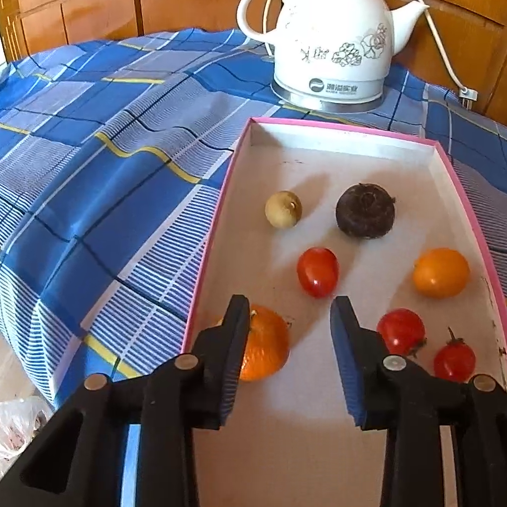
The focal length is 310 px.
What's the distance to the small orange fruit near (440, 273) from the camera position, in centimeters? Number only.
17.3
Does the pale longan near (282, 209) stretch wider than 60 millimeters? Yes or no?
No.
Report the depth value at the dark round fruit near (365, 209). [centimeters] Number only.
20.9
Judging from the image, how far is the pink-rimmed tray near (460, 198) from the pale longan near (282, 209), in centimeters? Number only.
14.8
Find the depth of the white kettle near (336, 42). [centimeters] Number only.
28.5
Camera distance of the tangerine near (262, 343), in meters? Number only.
0.133
